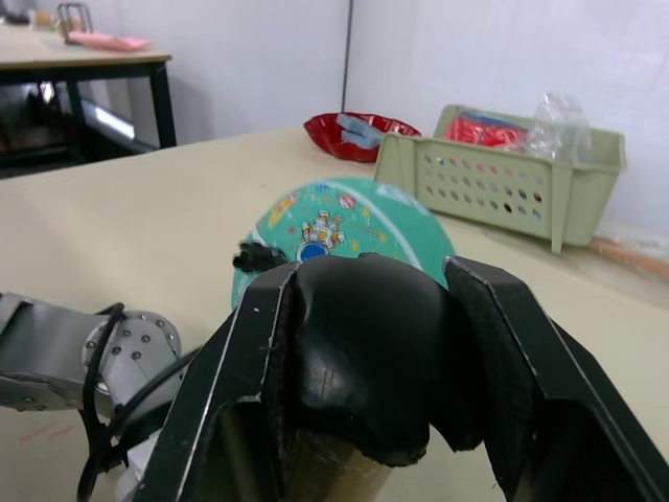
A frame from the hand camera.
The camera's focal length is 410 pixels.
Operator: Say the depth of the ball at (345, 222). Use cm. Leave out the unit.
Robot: 27
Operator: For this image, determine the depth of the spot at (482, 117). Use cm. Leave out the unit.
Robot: 71
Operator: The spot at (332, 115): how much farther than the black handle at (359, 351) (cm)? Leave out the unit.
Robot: 82
